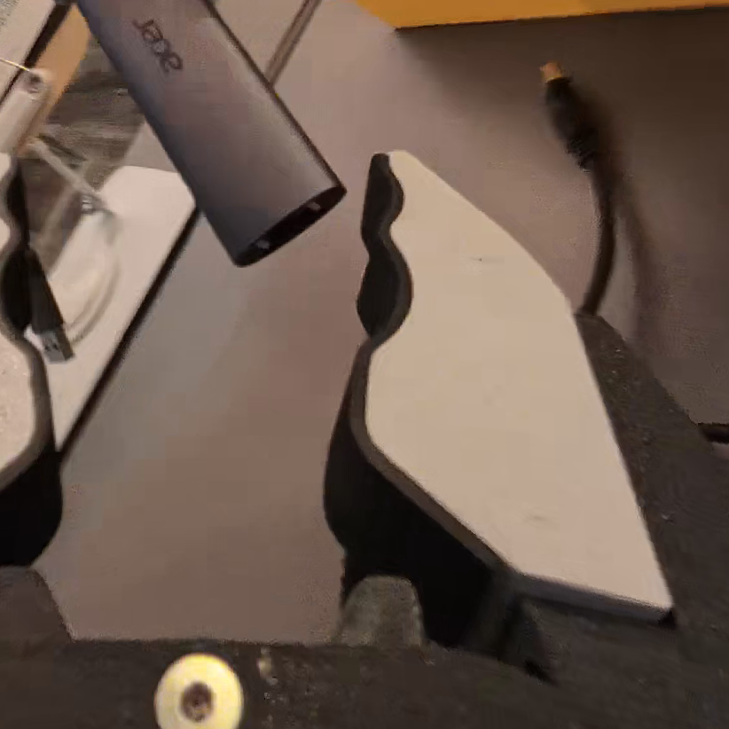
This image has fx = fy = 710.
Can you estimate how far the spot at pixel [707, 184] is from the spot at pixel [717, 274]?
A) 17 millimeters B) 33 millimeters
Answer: B)
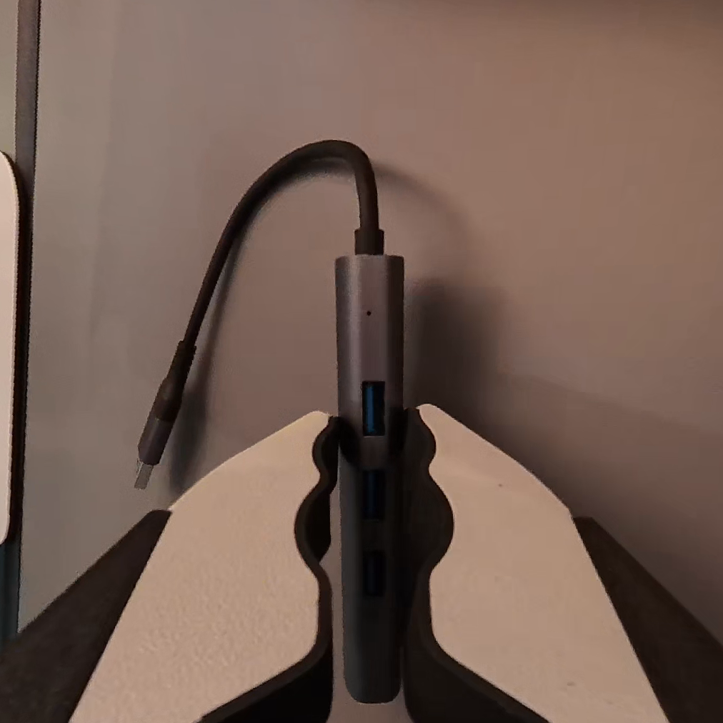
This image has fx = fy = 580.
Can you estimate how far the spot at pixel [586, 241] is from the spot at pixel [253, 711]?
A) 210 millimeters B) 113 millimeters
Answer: B)
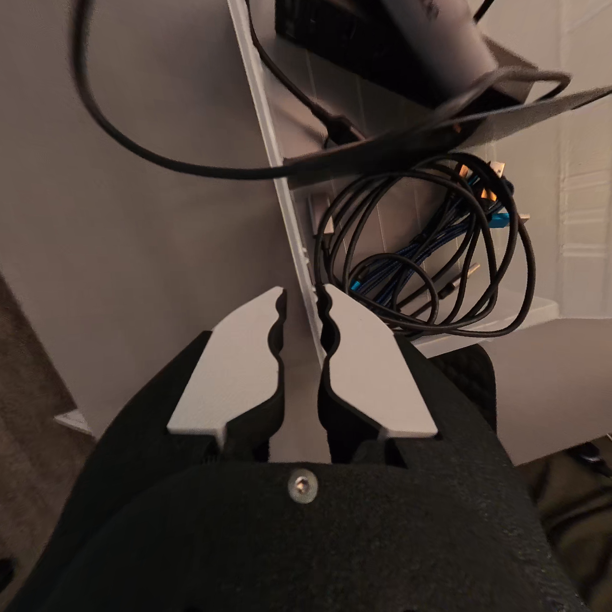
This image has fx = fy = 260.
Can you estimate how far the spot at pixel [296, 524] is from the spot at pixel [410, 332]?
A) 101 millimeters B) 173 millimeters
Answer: B)
